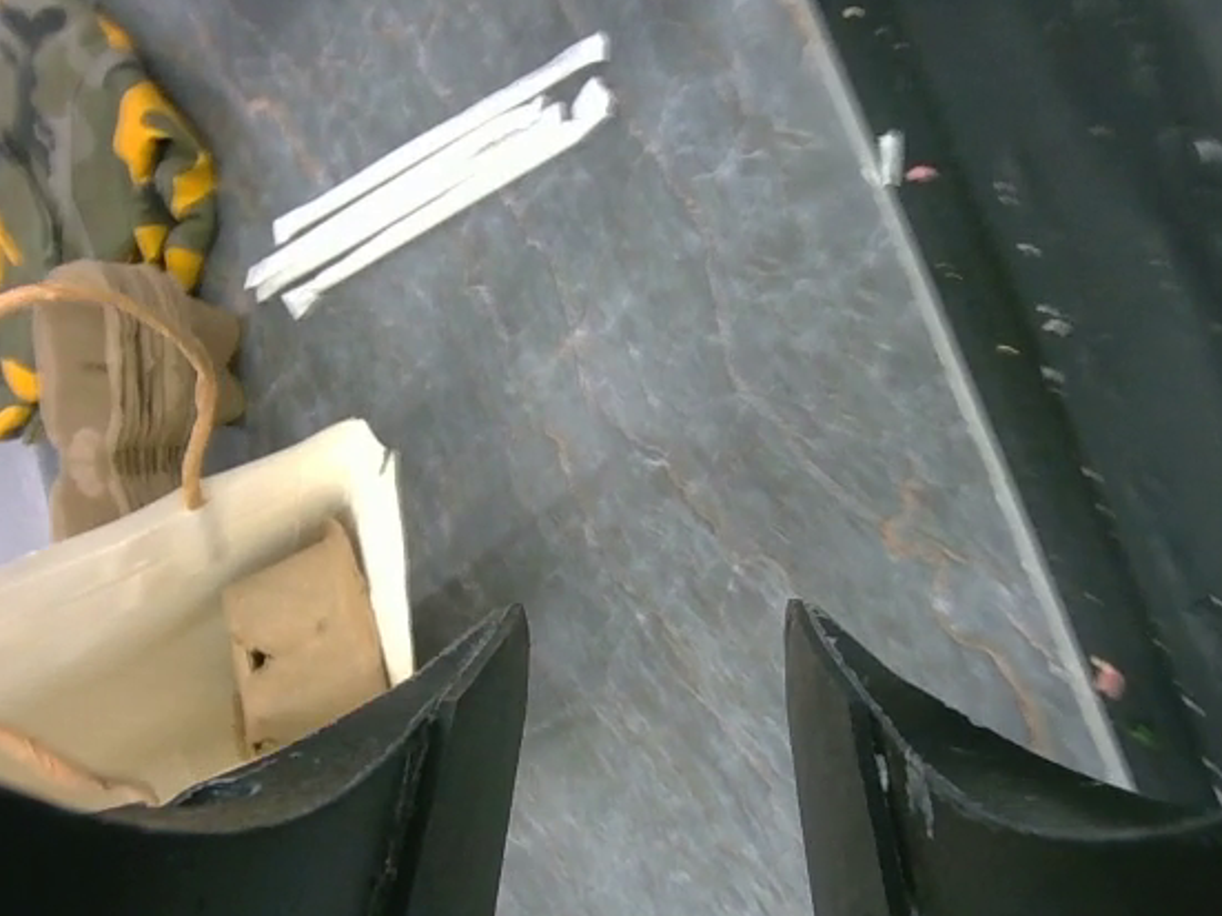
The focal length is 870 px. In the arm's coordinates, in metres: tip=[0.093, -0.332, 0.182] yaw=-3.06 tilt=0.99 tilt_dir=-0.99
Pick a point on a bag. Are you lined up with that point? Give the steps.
Bag: pixel (87, 664)
Going straight down, the gripper lands at: (970, 549)
Error right in the image: about -0.235 m
Error up in the image: about -0.036 m
Image right, in the arm's axes = (cos(yaw), sin(yaw)) = (cos(-3.06), sin(-3.06)) = (-0.997, -0.082)
Image up, in the arm's axes = (-sin(yaw), cos(yaw)) = (0.082, -0.997)
Move = error right * image right + error up * image up = -0.235 * (-0.997, -0.082) + (-0.036) * (0.082, -0.997) = (0.231, 0.055) m
Goal = tip + move = (0.093, -0.332) + (0.231, 0.055) = (0.324, -0.277) m
Length of the move = sqrt(0.231^2 + 0.055^2) = 0.237 m
Lined up (within 0.02 m)? 0.237 >= 0.02, so no
